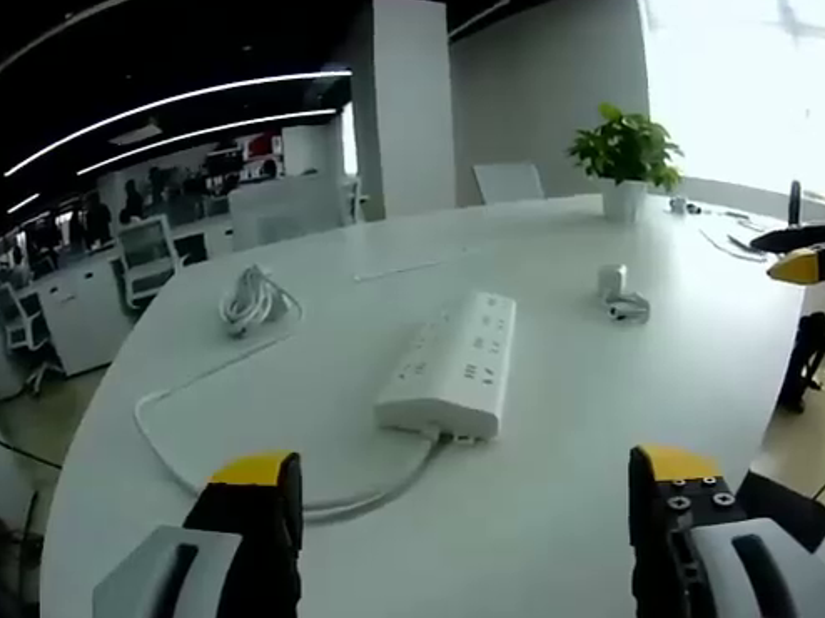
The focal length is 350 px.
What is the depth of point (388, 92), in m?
2.58
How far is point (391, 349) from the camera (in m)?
0.36
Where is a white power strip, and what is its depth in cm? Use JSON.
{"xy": [446, 388], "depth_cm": 24.3}
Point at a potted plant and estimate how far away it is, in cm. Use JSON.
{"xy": [628, 151], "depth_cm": 86.7}
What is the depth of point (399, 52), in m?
2.50
